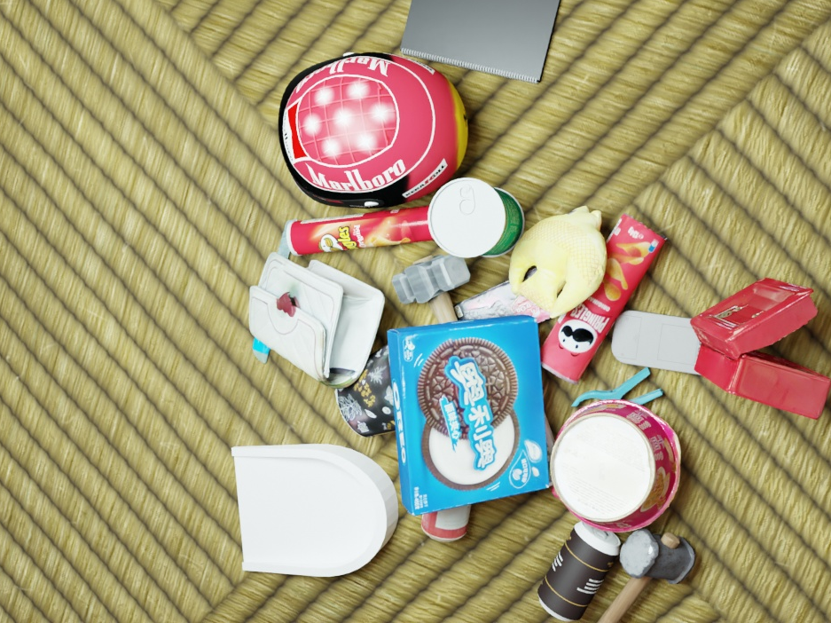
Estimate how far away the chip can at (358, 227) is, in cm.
117.1
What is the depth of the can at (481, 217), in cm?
109.1
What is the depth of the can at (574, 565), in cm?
113.3
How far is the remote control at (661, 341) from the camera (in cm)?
111.6
